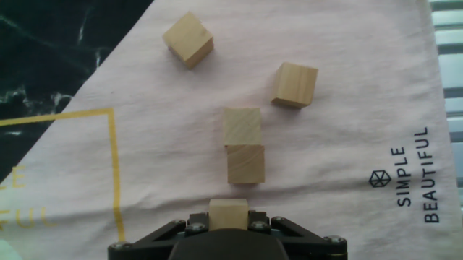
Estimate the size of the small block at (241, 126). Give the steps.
True size ≈ 2.9 cm
Opposite edges: (224, 127), (260, 126)
Size in pixels = √((260 − 224)² + (127 − 126)²) = 36 px
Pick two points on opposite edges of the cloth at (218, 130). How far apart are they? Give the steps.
True size ≈ 34.8 cm
Opposite edges: (48, 130), (447, 130)
Size in pixels = 447 − 48 = 399 px
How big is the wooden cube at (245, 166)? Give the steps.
True size ≈ 3.0 cm
Opposite edges: (245, 145), (245, 183)
Size in pixels = 183 − 145 = 38 px
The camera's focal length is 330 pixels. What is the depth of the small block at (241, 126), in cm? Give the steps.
Distance from the camera = focal length × true size ÷ size in pixels = 330 × 2.9 ÷ 36 = 26.6 cm
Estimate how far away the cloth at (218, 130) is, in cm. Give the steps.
Distance from the camera = focal length × true size ÷ size in pixels = 330 × 34.8 ÷ 399 = 28.8 cm
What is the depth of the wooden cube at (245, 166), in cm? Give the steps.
Distance from the camera = focal length × true size ÷ size in pixels = 330 × 3.0 ÷ 38 = 26.1 cm
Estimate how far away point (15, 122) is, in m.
0.29
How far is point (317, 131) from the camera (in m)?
0.29
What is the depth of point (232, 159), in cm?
25.9
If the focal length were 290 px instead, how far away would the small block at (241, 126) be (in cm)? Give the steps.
Distance from the camera = focal length × true size ÷ size in pixels = 290 × 2.9 ÷ 36 = 23.4 cm
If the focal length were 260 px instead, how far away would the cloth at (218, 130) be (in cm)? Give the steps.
Distance from the camera = focal length × true size ÷ size in pixels = 260 × 34.8 ÷ 399 = 22.7 cm
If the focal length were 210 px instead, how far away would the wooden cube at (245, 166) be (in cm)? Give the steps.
Distance from the camera = focal length × true size ÷ size in pixels = 210 × 3.0 ÷ 38 = 16.6 cm
